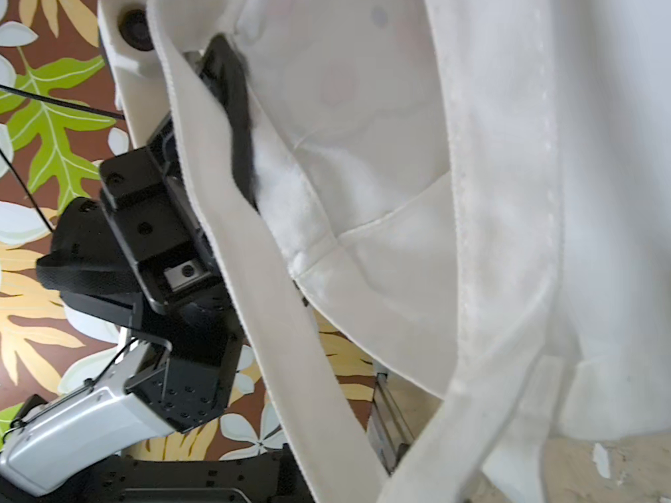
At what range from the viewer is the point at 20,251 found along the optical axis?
66.3cm

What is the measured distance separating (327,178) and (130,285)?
0.16 meters

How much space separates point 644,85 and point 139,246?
7.27 inches

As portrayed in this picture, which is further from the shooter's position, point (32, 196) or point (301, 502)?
point (32, 196)

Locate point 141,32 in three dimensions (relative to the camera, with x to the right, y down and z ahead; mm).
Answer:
(-97, -100, 223)

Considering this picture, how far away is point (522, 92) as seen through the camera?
0.258 feet

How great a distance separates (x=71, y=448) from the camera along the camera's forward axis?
0.35 m

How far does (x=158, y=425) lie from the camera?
0.33 m

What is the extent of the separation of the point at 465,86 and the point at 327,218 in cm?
10.7

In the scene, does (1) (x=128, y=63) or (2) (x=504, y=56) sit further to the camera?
(1) (x=128, y=63)

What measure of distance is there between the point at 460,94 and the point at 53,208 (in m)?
0.74

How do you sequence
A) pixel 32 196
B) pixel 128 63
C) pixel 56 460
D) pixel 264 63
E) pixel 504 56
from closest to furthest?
pixel 504 56 → pixel 264 63 → pixel 128 63 → pixel 56 460 → pixel 32 196

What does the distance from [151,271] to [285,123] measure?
0.09 metres

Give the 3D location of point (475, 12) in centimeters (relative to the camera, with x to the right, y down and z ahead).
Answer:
(2.4, -3.8, 8.1)

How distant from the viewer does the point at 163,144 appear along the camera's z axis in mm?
195

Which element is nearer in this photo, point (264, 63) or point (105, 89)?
point (264, 63)

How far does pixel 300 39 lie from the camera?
16.2cm

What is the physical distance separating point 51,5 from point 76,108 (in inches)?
5.44

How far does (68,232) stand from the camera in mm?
264

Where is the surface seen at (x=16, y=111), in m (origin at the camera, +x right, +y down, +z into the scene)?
(-0.478, -0.194, 0.653)

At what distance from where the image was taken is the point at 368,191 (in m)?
0.18

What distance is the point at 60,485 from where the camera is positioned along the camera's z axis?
0.38 metres

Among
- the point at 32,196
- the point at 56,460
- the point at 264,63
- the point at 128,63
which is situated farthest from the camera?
the point at 32,196
